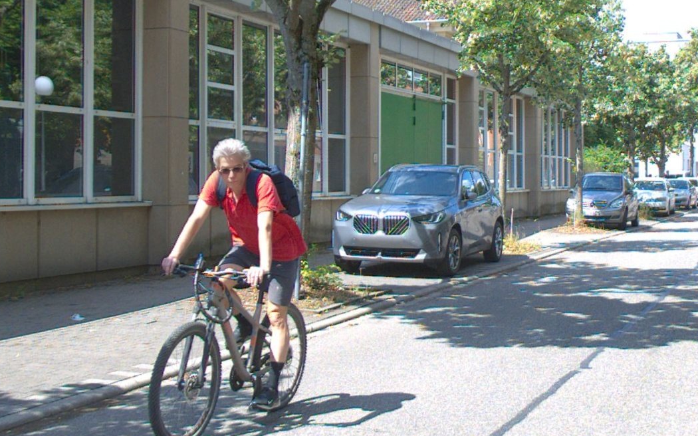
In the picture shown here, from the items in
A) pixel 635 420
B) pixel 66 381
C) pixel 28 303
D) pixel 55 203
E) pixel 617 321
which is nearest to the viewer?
pixel 635 420

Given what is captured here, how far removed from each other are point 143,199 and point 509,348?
26.6 ft

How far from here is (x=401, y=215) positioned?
16.0m

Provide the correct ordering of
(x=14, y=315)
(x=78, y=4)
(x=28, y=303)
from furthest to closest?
(x=78, y=4)
(x=28, y=303)
(x=14, y=315)

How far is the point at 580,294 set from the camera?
45.3ft

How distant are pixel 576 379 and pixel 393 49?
16.9 metres

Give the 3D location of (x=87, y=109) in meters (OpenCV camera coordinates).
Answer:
(-3.55, -1.43, 15.04)

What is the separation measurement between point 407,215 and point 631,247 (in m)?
8.77

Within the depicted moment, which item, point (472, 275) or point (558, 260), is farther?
point (558, 260)

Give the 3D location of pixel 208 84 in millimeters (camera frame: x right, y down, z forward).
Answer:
(-2288, -2090, 17846)

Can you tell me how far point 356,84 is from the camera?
23060 millimetres

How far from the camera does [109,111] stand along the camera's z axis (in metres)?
17.2

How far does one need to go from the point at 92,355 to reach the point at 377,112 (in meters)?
14.7

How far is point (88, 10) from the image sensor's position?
1496 centimetres

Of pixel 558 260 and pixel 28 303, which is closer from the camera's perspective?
pixel 28 303

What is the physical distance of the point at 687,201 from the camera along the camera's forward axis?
48790 mm

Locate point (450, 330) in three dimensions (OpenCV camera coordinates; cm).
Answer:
(103, 108, 1085)

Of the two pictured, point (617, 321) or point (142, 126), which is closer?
point (617, 321)

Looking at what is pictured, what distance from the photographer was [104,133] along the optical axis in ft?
51.0

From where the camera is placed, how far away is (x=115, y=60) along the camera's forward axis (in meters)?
16.8

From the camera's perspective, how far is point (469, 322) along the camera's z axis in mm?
11371

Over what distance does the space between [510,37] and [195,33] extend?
21.4ft

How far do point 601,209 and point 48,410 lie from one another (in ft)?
81.2
